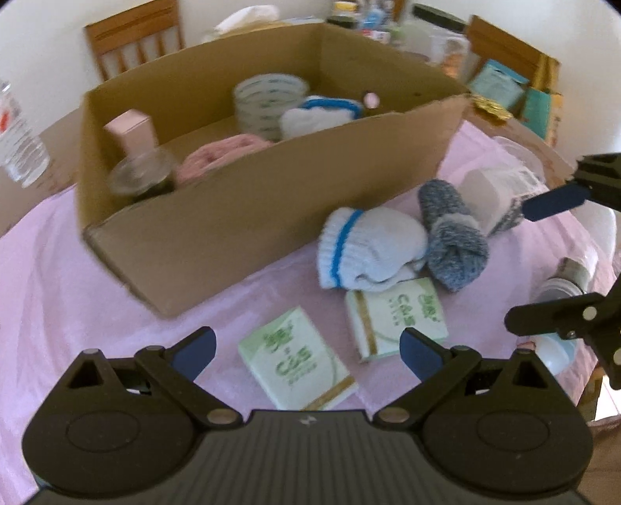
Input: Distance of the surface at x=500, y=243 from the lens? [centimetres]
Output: 23.5 centimetres.
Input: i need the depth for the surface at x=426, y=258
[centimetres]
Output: 19.1 centimetres.
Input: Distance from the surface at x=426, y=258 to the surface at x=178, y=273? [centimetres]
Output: 15.8 centimetres.
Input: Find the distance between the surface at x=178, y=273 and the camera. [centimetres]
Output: 15.1 centimetres.
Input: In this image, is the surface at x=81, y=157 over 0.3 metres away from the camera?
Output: No.
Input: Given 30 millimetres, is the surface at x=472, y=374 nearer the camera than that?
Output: No.
